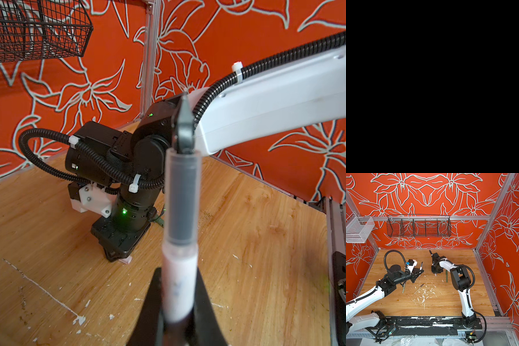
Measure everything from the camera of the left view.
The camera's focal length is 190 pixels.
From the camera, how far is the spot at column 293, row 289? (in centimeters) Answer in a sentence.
The spot at column 293, row 289 has a depth from the camera of 38.6 cm.
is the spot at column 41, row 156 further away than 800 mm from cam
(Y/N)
N
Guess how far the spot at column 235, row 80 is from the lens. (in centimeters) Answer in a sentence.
From where the picture was taken, the spot at column 235, row 80 is about 17.3 cm away.
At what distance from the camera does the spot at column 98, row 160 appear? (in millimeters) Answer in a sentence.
The spot at column 98, row 160 sits 220 mm from the camera.
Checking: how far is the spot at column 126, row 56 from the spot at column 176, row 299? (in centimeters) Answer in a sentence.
From the spot at column 126, row 56 to the spot at column 176, row 299 it is 74.0 cm.
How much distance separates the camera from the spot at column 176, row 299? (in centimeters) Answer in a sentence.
Along the camera's viewing axis, the spot at column 176, row 299 is 6.5 cm out.
